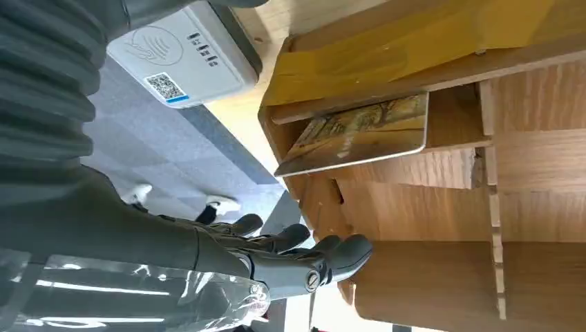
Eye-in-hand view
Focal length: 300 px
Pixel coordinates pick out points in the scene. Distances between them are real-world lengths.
- the point at (354, 80) distance from the point at (551, 162): 4 in
- the point at (169, 124) distance from the point at (266, 37): 68 in
- the point at (214, 202) distance from the point at (495, 29): 107 in
- range to the point at (169, 124): 69 in
- the point at (354, 80) depth: 6 in
- further back: the point at (495, 29) or the point at (551, 162): The point at (551, 162)
- the point at (214, 202) depth: 106 in
